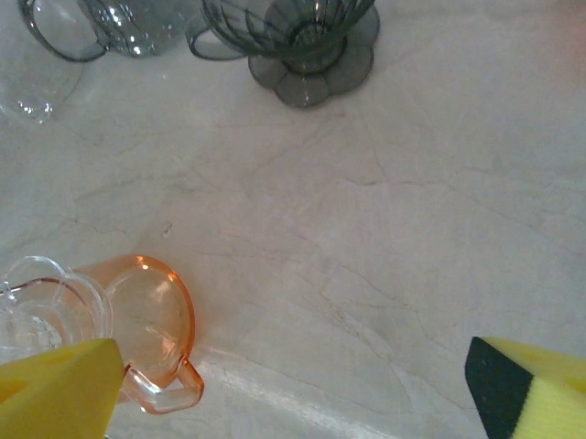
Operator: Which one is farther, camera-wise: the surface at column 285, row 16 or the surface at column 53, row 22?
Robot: The surface at column 53, row 22
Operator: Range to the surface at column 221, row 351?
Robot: Approximately 260 millimeters
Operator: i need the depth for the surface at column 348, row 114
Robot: Approximately 257 millimeters
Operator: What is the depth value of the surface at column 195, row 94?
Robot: Approximately 289 millimeters
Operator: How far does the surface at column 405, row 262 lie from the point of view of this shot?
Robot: Approximately 236 millimeters
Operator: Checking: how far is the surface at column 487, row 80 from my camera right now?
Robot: Approximately 236 millimeters
